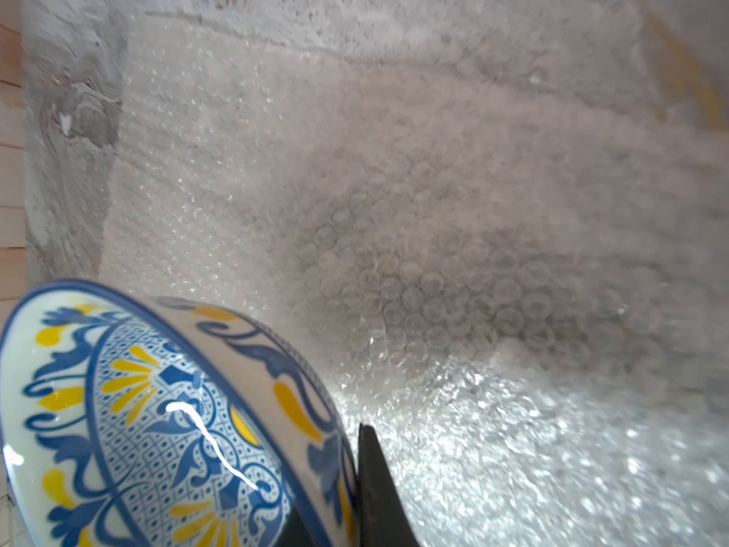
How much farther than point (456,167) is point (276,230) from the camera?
0.04 m
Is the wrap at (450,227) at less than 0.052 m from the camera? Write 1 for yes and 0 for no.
0
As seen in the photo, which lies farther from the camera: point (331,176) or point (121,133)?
point (121,133)
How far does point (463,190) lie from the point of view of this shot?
0.13 m
